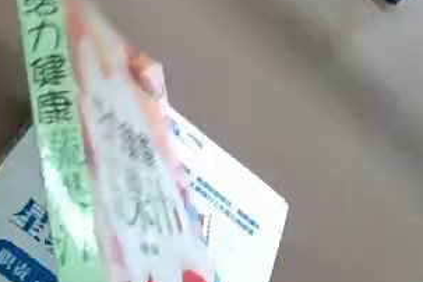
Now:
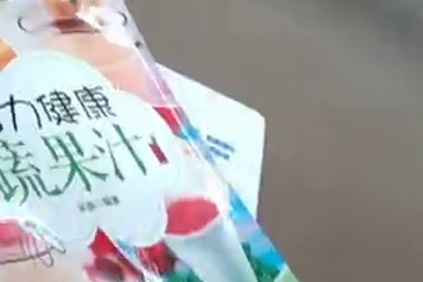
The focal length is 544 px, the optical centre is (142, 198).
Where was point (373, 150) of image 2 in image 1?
[370, 254]
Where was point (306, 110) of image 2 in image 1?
[318, 206]
